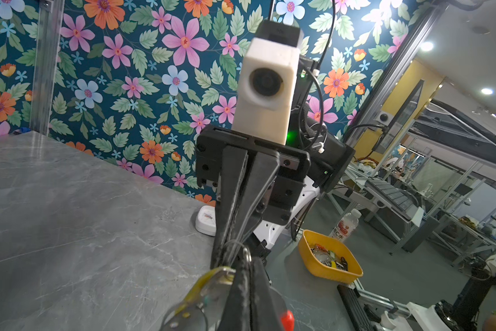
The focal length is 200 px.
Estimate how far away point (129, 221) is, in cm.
53.9
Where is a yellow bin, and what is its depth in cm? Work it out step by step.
Location: (312, 238)
Opposite edges: (298, 248), (361, 269)
Apparent size = √((361 - 298)² + (269 - 248)²) = 66 px
Physical size ≈ 26.1 cm
Distance from the camera = focal length · physical size / apparent size = 200 · 26.1 / 66 = 79.1 cm
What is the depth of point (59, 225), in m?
0.445
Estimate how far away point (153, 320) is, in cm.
38.6
